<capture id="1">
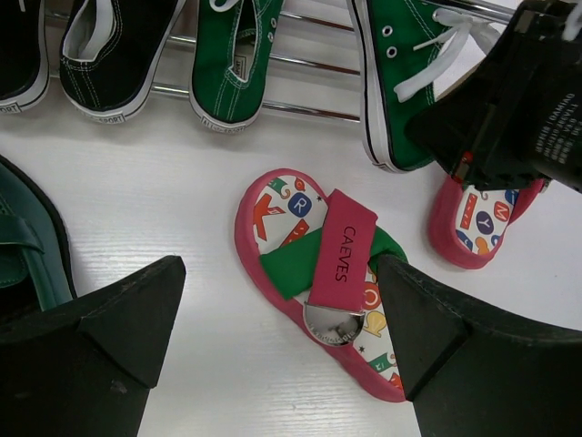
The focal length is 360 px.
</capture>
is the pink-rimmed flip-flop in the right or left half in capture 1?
right
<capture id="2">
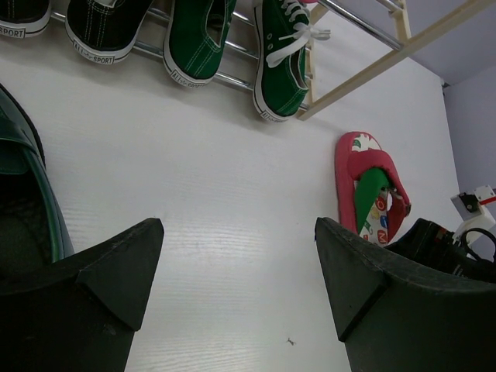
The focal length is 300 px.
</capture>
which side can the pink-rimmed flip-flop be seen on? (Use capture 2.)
right
